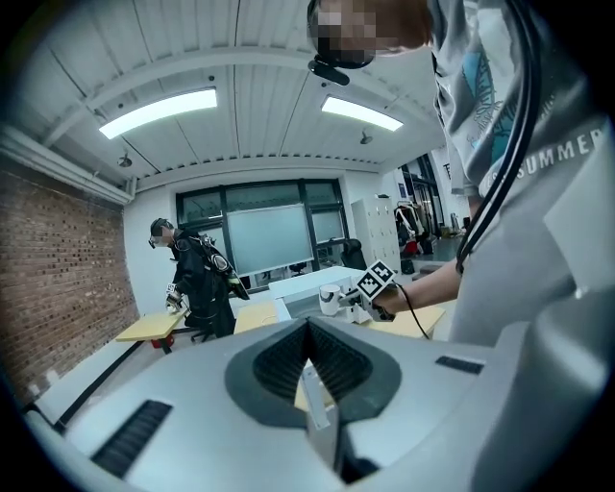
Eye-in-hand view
From the lens, point (259, 148) is about 2.22 metres away.
Between point (214, 165) and point (272, 158), the nearer to the camera turns out to be point (214, 165).
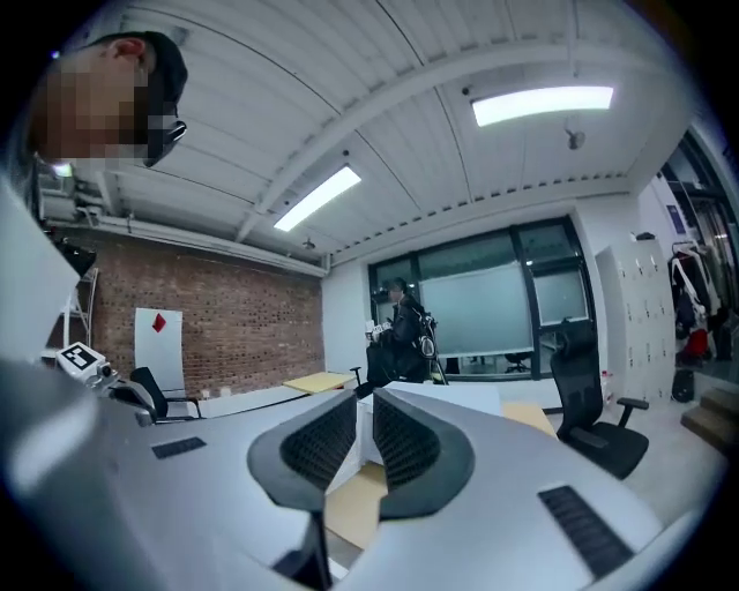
From the lens, point (255, 304) is about 2.70 metres away.
Between point (352, 141) and point (229, 262), the nearer to the camera turns out to be point (352, 141).
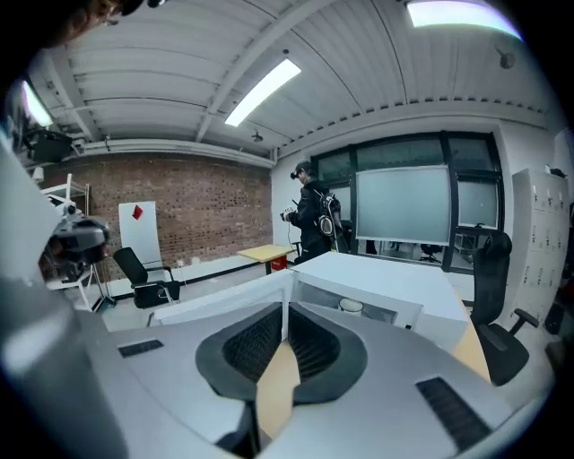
From the lens, point (329, 172) is about 2.84 metres away.
Between point (206, 162) and point (264, 205), the nearer to the camera turns out to be point (206, 162).
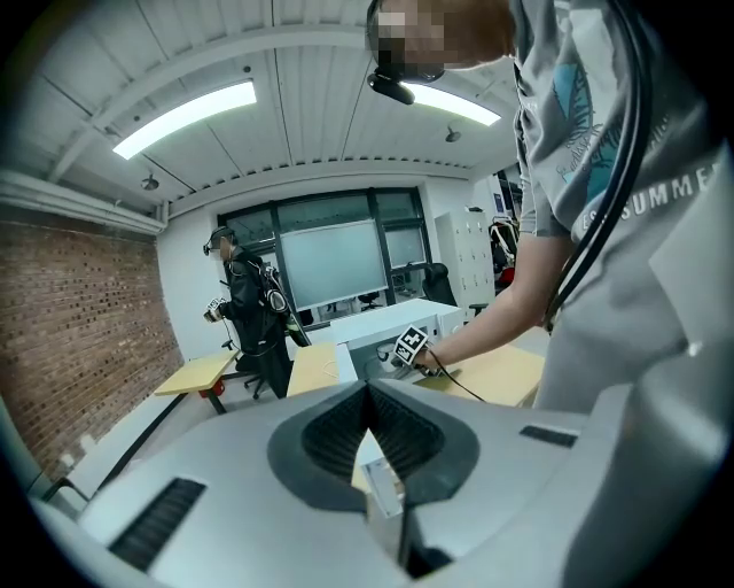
From the lens, point (373, 214) is about 3.07 metres away.
Between point (279, 245) and point (281, 183), the nearer to the camera turns out to be point (281, 183).
